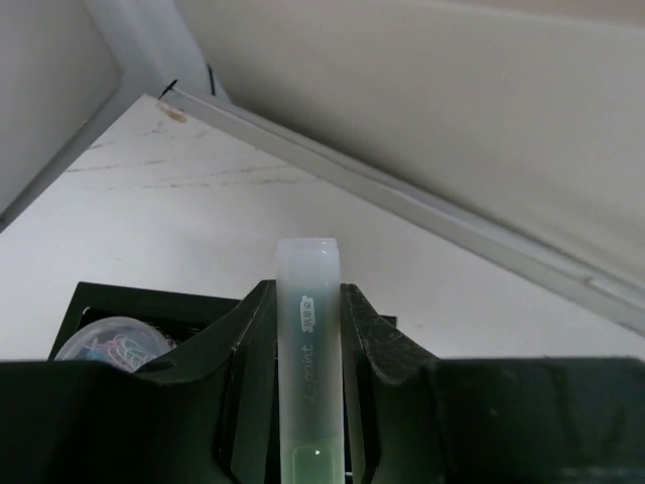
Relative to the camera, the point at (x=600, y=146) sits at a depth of 27 cm.
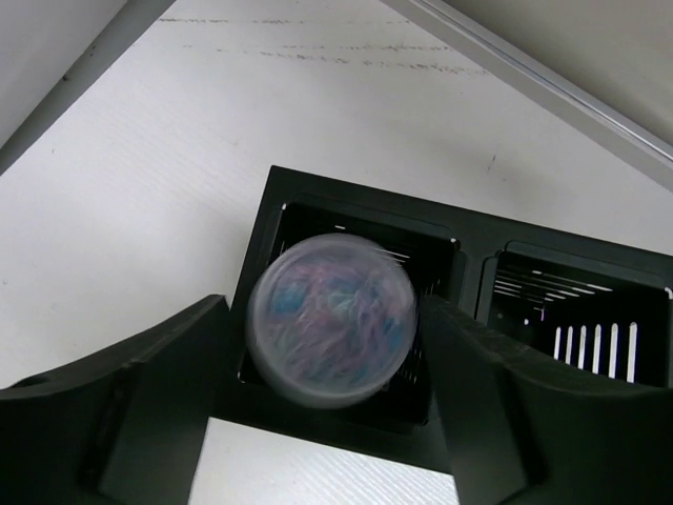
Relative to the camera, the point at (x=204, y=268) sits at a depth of 30 cm.
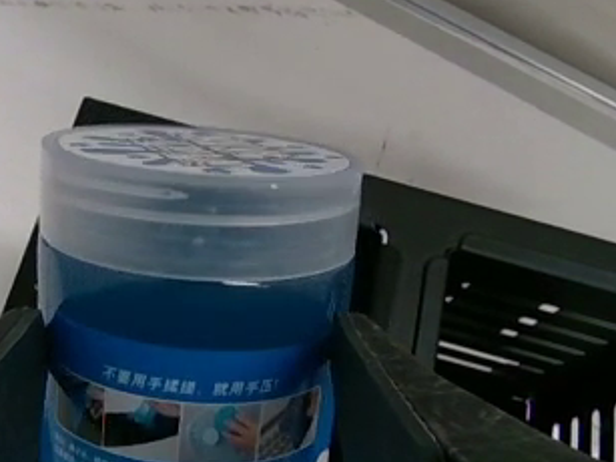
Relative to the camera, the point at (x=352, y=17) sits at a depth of 40 cm.
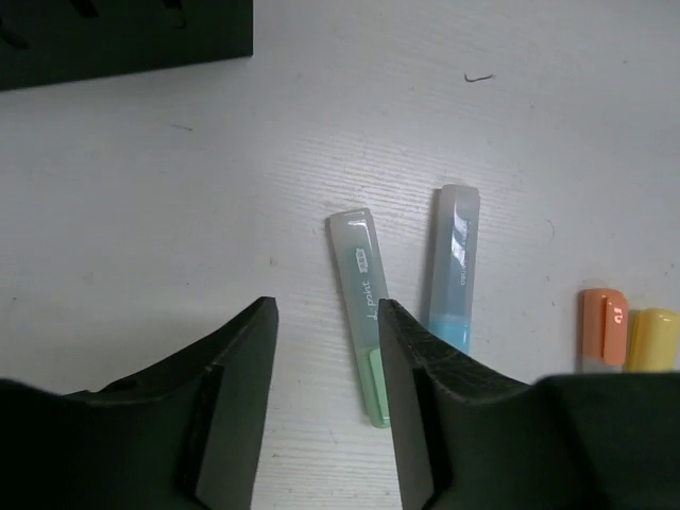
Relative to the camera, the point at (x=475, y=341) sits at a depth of 24 cm.
